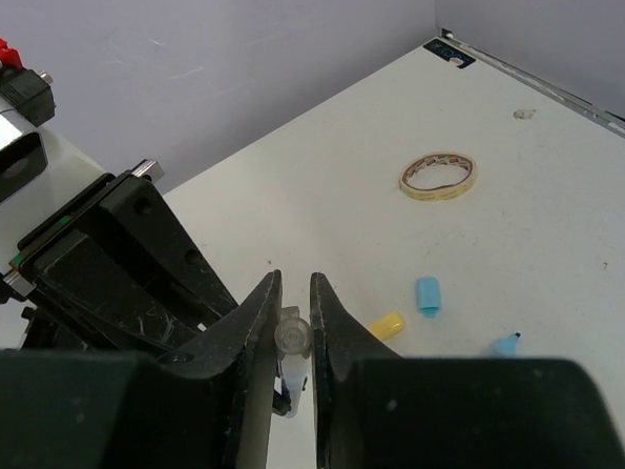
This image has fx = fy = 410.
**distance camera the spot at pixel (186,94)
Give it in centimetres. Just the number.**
67.4

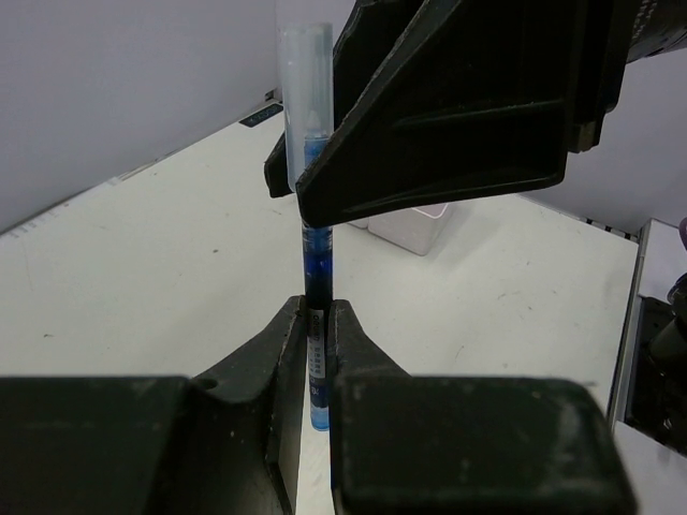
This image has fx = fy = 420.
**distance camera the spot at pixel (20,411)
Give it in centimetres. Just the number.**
3.3

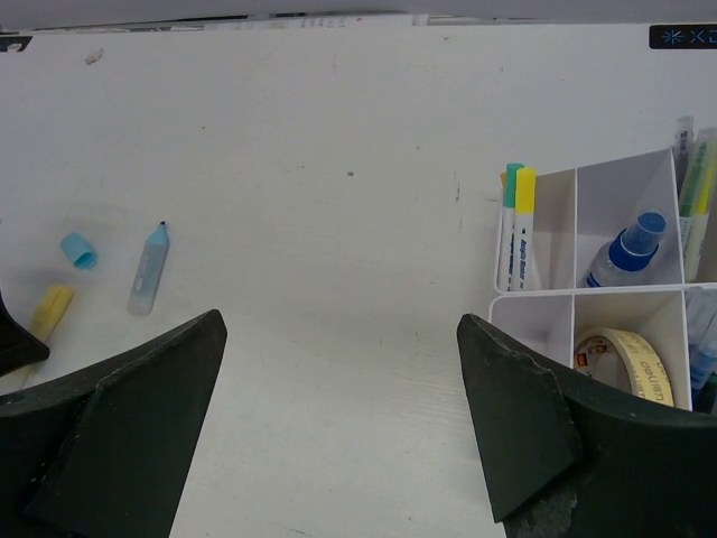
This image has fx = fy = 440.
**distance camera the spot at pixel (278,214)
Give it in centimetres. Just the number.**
45.3

